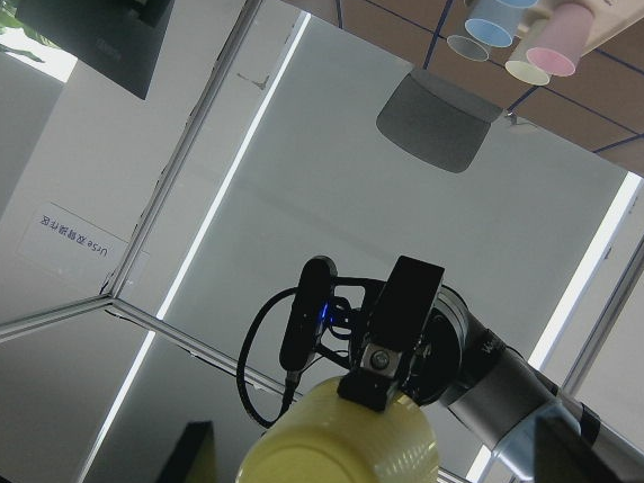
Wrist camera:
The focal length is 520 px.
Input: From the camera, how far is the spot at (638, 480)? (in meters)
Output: 0.51
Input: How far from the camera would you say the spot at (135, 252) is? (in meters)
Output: 1.37
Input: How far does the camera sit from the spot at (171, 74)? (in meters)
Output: 2.53
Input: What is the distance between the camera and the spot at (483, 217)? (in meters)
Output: 2.44
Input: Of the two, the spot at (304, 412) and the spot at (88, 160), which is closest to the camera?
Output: spot at (304, 412)
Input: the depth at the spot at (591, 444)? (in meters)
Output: 0.51
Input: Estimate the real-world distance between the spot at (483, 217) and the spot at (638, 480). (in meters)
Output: 2.01
